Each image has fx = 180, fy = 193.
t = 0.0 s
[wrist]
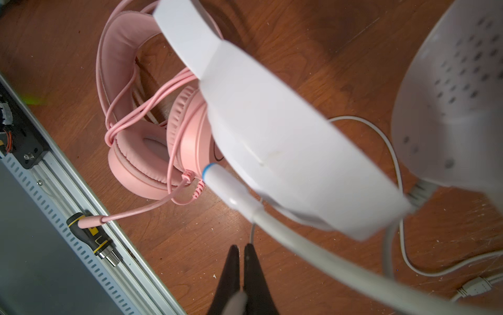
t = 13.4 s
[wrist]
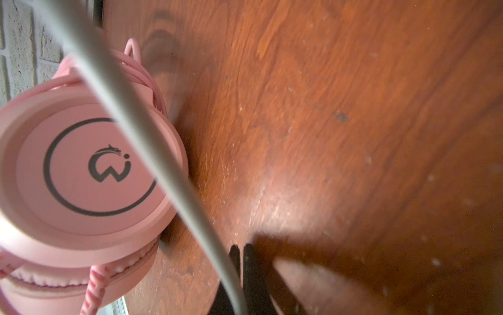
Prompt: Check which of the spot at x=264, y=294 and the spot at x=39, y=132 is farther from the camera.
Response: The spot at x=39, y=132.

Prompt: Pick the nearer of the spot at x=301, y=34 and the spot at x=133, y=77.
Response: The spot at x=301, y=34.

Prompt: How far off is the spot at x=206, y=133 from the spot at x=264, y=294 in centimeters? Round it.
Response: 9 centimeters.

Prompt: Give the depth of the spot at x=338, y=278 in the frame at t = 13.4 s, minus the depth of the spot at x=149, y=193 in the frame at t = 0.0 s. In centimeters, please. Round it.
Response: -13 centimeters.

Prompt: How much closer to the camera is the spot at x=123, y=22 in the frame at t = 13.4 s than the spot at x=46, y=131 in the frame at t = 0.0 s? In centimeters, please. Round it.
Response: 5 centimeters.

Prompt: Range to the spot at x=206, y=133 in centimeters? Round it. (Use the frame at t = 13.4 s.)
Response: 13 centimeters.

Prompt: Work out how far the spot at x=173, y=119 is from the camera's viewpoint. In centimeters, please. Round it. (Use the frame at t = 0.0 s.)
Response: 17 centimeters.

